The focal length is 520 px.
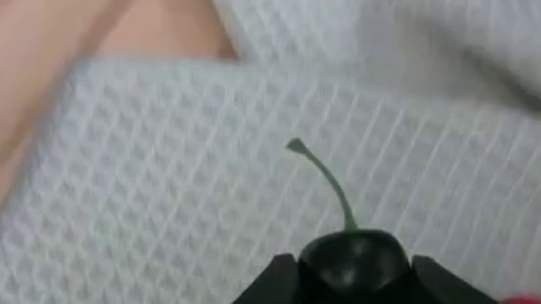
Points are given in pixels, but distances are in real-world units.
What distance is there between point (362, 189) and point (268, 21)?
0.237 ft

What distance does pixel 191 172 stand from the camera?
0.542 ft

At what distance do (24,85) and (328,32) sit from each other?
11.5 cm

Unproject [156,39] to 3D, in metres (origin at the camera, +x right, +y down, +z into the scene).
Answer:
(-0.044, -0.043, 0.210)

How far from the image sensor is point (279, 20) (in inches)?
7.47

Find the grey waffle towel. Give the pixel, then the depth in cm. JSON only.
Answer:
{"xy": [127, 192], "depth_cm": 16.6}

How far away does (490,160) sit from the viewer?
15.6 centimetres

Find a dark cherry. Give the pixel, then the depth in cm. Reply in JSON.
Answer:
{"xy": [352, 288], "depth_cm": 9.7}

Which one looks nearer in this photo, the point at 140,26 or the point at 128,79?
the point at 128,79

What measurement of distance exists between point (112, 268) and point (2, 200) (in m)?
0.05

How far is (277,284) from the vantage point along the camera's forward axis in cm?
8.9

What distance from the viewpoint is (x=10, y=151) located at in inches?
7.45

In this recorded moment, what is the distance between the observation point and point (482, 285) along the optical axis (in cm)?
14.5

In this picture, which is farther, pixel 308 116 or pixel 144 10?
pixel 144 10

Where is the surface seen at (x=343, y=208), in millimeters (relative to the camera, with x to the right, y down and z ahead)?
(22, 17, 157)

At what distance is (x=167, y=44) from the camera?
20.8 cm

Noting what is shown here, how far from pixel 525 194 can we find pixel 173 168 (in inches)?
4.31

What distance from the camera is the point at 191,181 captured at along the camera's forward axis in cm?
16.5

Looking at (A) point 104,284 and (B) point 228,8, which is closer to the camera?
(A) point 104,284
